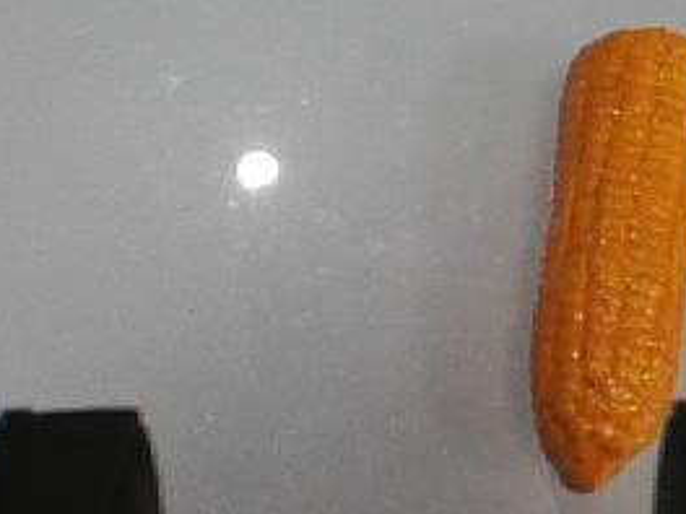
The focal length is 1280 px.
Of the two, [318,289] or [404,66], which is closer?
[318,289]

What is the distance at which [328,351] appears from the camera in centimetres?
37.4

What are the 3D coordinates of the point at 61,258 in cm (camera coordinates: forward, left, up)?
(39.4, 8.6, 0.0)

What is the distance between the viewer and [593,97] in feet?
1.187

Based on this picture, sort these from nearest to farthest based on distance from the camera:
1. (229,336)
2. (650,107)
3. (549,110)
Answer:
1. (650,107)
2. (229,336)
3. (549,110)

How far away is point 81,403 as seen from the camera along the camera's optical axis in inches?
14.56

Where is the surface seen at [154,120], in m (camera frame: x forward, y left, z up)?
(0.415, 0.061, 0.044)

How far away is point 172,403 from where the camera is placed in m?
0.371

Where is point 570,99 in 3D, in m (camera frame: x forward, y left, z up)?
(0.370, -0.066, 0.046)

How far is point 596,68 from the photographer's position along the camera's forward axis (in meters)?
0.366

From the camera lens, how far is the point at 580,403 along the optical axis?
327mm

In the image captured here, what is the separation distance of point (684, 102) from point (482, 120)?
0.072 meters

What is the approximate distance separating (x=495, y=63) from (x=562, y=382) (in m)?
0.127

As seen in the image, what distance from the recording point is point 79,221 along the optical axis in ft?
1.311

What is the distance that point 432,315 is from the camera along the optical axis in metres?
0.377

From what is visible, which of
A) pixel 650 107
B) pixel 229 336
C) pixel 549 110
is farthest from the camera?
pixel 549 110

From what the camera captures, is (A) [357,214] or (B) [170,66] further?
(B) [170,66]

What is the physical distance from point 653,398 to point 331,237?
111 mm

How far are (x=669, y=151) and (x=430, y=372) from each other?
0.092 metres

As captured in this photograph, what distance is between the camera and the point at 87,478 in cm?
10.3

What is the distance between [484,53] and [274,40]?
0.232 feet

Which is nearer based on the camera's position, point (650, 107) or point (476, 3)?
point (650, 107)

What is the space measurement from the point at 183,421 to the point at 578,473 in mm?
112
